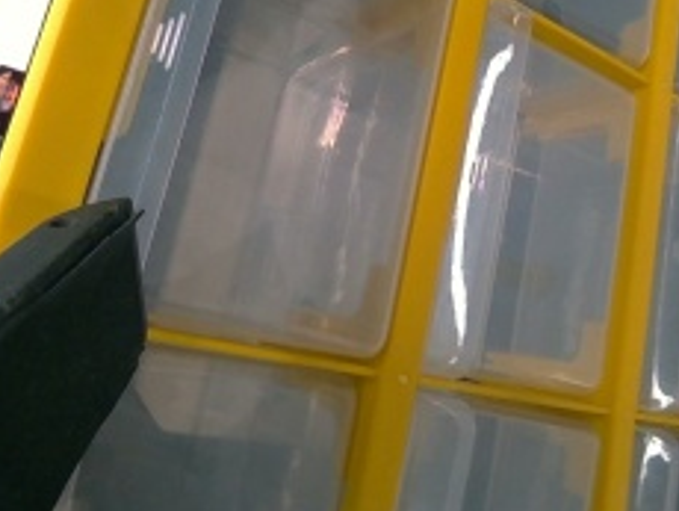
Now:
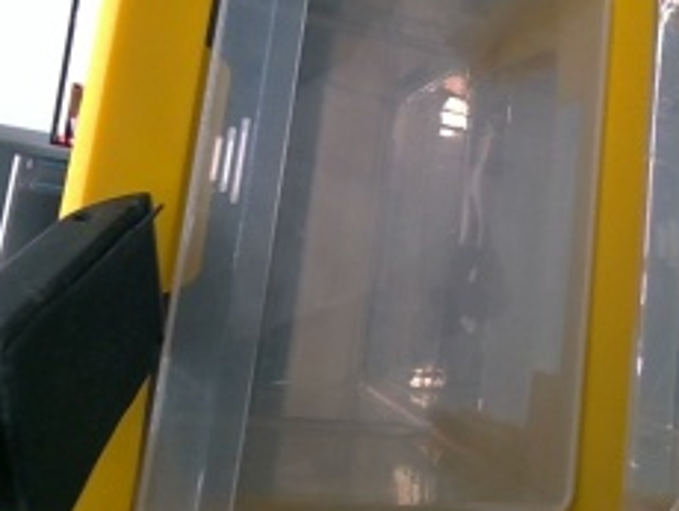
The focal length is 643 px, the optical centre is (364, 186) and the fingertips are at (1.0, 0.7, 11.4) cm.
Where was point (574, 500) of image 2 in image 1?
[385, 347]
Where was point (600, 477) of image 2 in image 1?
[407, 341]
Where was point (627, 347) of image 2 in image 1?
[437, 263]
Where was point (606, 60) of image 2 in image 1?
[446, 40]
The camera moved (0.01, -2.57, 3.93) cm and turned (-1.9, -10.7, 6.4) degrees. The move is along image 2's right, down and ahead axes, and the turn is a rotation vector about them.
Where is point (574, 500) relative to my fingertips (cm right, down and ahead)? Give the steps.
In image 1: (385, 347)
Lens distortion: small
Corrected for the turn = (385, 347) rotated by (1.9, 10.7, -6.4) degrees = (524, 318)
Parallax in y = 318 − 500 = -182 px
Pixels from centre = 318 − 186 = 132 px
Depth = (focal length × move down − pixels from centre × move ahead) ÷ parallax = (643 × (-2.57) − 132 × 3.93) ÷ (-182) = (-1652.51 − 518.76) ÷ (-182) = -2171.27 ÷ (-182) = 11.9 cm
Right of the camera = (x − centre x) × depth ÷ focal length = (574 − 364) × 11.9 ÷ 643 = 3.9 cm
Down from the camera = (y − centre y) × depth ÷ focal length = (500 − 186) × 11.9 ÷ 643 = 5.8 cm
Offset = (right, down, depth) − fingertips = (3.9, 5.8, 11.9) − (1.0, 0.7, 11.4) = (2.9, 5.1, 0.5) cm
Between the fingers? no
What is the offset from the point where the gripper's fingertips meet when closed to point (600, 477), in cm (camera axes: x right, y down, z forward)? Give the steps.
In image 1: (407, 341)
Lens distortion: small
Corrected for the turn = (407, 341) rotated by (1.9, 10.7, -6.4) degrees = (546, 311)
Parallax in y = 311 − 477 = -166 px
Pixels from centre = 311 − 186 = 125 px
Depth = (focal length × move down − pixels from centre × move ahead) ÷ parallax = (643 × (-2.57) − 125 × 3.93) ÷ (-166) = (-1652.51 − 491.25) ÷ (-166) = -2143.76 ÷ (-166) = 12.9 cm
Right of the camera = (x − centre x) × depth ÷ focal length = (600 − 364) × 12.9 ÷ 643 = 4.7 cm
Down from the camera = (y − centre y) × depth ÷ focal length = (477 − 186) × 12.9 ÷ 643 = 5.8 cm
Offset = (right, down, depth) − fingertips = (4.7, 5.8, 12.9) − (1.0, 0.7, 11.4) = (3.7, 5.1, 1.5) cm
Between the fingers? no
